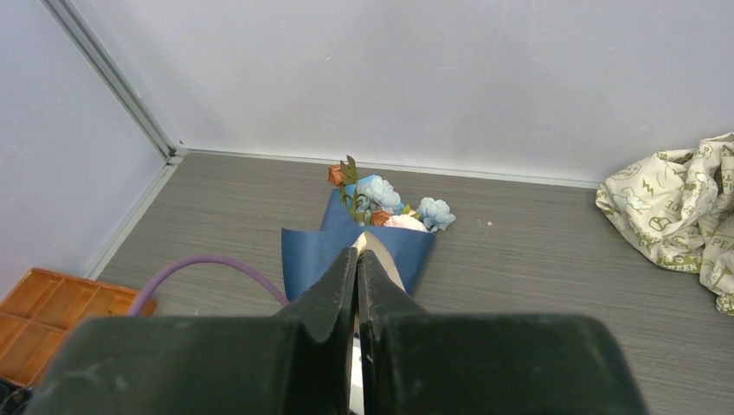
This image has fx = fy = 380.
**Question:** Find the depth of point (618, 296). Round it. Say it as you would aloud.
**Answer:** Fifty-five centimetres

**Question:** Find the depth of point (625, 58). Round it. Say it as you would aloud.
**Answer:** Fifty-one centimetres

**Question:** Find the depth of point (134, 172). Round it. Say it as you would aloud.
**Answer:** Eighty-seven centimetres

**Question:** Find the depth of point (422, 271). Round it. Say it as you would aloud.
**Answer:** Sixty-two centimetres

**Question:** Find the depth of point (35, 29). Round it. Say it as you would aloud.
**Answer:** Sixty-four centimetres

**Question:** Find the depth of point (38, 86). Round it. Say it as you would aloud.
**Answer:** Sixty-six centimetres

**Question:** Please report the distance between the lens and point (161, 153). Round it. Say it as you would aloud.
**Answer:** Ninety-four centimetres

